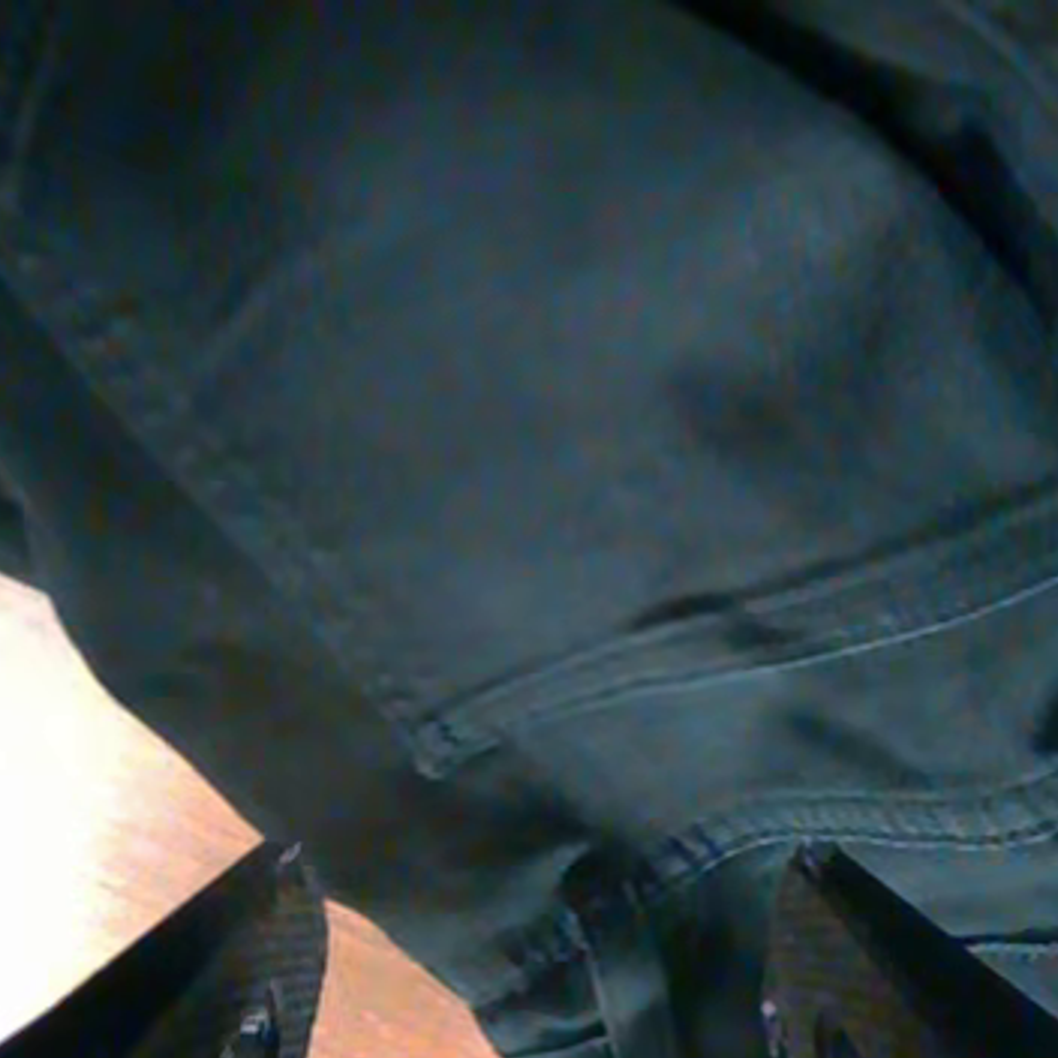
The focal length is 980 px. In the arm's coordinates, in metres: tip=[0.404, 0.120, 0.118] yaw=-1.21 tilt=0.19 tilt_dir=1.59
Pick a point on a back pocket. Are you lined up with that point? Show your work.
Back pocket: pixel (701, 452)
Where the gripper would land: (652, 494)
Offset right in the image ≈ 0.010 m
Offset up in the image ≈ 0.010 m
Image right, in the arm's axes = (cos(yaw), sin(yaw)) = (cos(-1.21), sin(-1.21)) = (0.353, -0.936)
Image up, in the arm's axes = (-sin(yaw), cos(yaw)) = (0.936, 0.353)
Move = offset right · image right + offset up · image up = 0.010 · (0.353, -0.936) + 0.010 · (0.936, 0.353) = (0.013, -0.006) m
Target = tip + move = (0.404, 0.120) + (0.013, -0.006) = (0.417, 0.114) m
Length of the move = √(0.013² + (-0.006)²) = 0.014 m
Lined up (within 0.02 m)? 0.014 < 0.02, so yes
